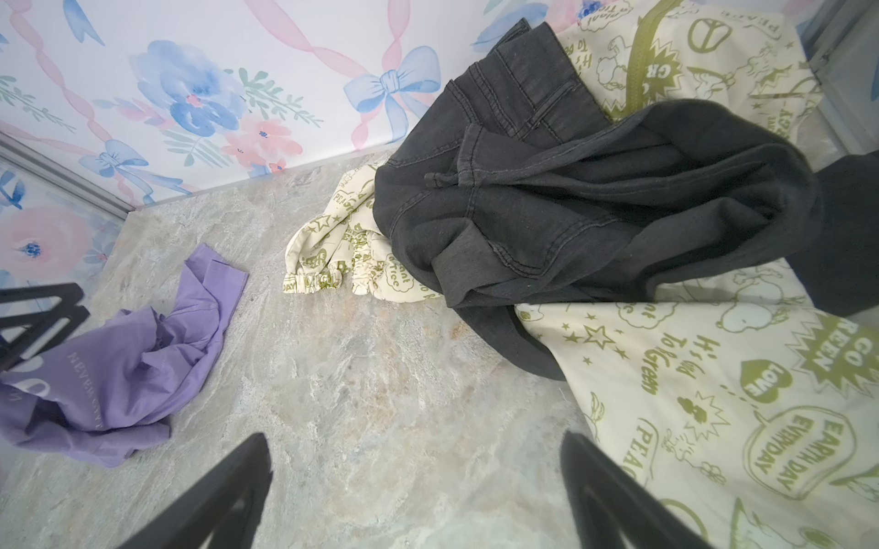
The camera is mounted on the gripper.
sideways + vertical offset from gripper axis to the charcoal-black garment at <594, 204>
I need it in cm. Right: 15.9 centimetres, up: 1.7 centimetres.
If we only count the gripper's forward direction, how far is the charcoal-black garment at <594, 204> from the fingertips (cm)? About 20.4 centimetres.
